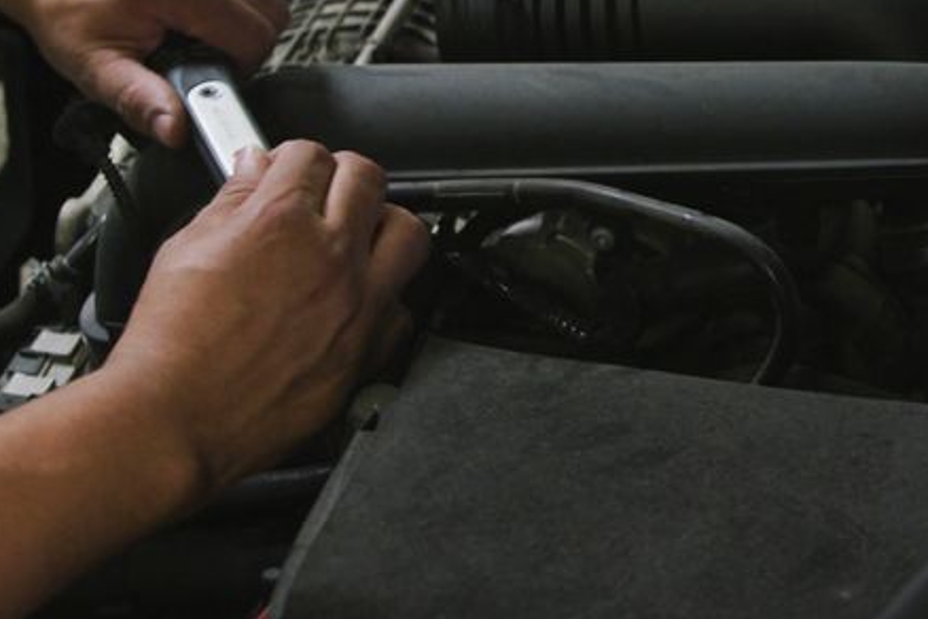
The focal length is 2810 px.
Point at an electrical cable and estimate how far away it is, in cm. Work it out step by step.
Location: (645, 210)
Endpoints: (395, 183), (797, 297)
Span in pixels = √((797 - 395)² + (297 - 183)²) = 418 px
Real span ≈ 16.9 cm
Distance from the camera = focal length × real span / span in pixels = 2810 × 16.9 / 418 = 113.6 cm
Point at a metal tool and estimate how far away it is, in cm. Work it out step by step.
Location: (210, 104)
Endpoints: (179, 45), (236, 170)
Span in pixels = √((236 - 179)² + (170 - 45)²) = 137 px
Real span ≈ 5.9 cm
Distance from the camera = focal length × real span / span in pixels = 2810 × 5.9 / 137 = 121.0 cm
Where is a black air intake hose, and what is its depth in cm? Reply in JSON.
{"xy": [691, 136], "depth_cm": 116.1}
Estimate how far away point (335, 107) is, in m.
1.204
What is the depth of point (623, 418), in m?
1.046
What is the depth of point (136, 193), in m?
1.195
